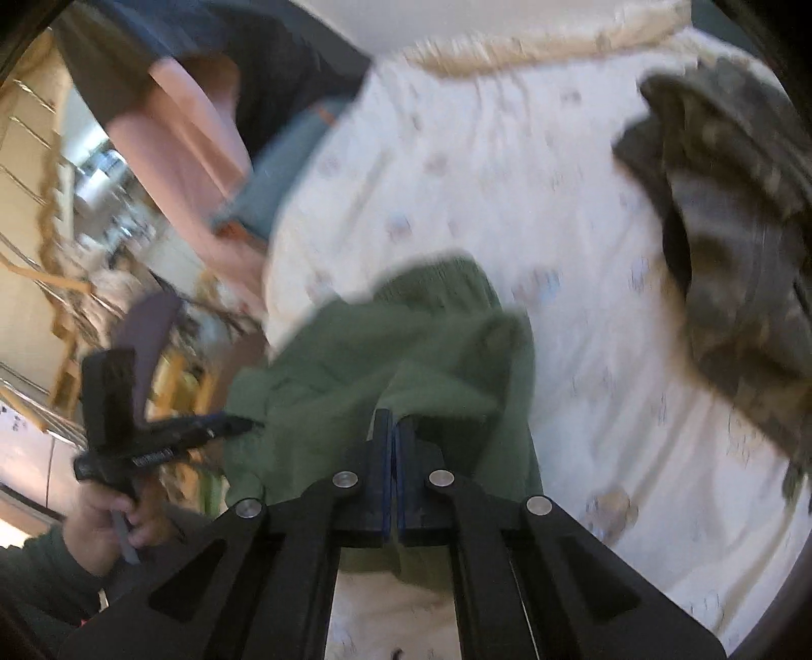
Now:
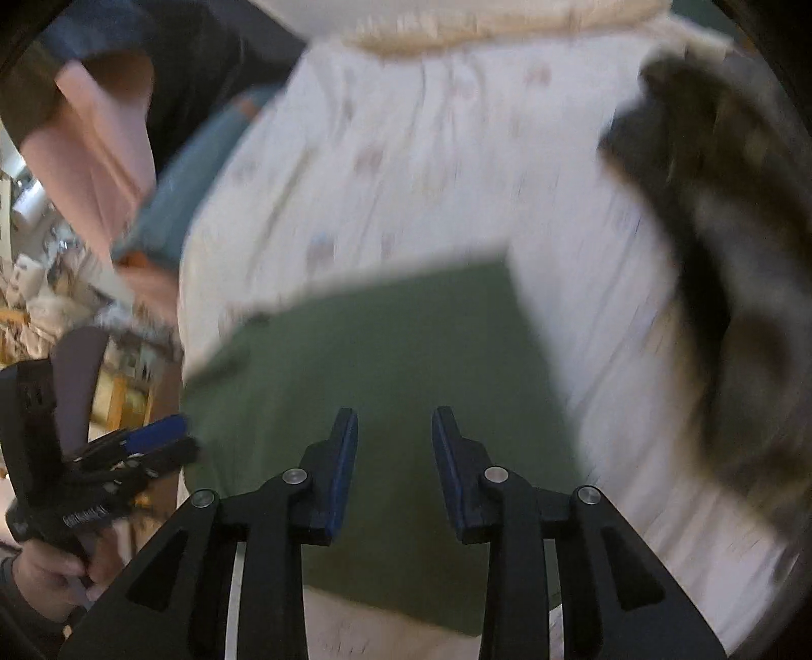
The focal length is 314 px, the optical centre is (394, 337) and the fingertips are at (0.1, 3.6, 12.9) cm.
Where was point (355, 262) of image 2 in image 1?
[429, 242]
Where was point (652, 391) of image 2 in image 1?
[648, 316]
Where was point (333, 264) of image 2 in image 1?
[412, 244]
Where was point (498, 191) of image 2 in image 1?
[539, 187]
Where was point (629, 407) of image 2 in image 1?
[631, 329]
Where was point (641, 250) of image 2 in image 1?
[639, 223]
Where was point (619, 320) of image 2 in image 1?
[622, 269]
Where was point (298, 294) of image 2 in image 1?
[381, 267]
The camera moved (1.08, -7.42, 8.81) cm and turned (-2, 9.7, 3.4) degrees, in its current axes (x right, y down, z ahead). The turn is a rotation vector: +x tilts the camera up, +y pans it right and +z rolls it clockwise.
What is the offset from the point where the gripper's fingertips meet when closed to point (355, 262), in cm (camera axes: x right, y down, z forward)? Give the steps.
Match in image 1: (429, 242)
Lens distortion: too large to triangulate
Depth by eye ≈ 33.6 cm
Right of the camera ≈ -4.3 cm
Down from the camera ≈ -8.2 cm
From the fingertips = (right, down, depth) − fingertips = (-4.3, -8.2, 33.6) − (0.1, 3.6, 12.9) = (-4.4, -11.8, 20.7) cm
Between the fingers? no
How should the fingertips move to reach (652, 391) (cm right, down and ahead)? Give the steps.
Match in image 1: (648, 316)
Lens distortion: too large to triangulate
Depth by eye ≈ 15.6 cm
Right of the camera ≈ 17.4 cm
Down from the camera ≈ 3.6 cm
From the fingertips = (right, down, depth) − fingertips = (17.4, 3.6, 15.6) − (0.1, 3.6, 12.9) = (17.3, 0.0, 2.7) cm
Between the fingers? no
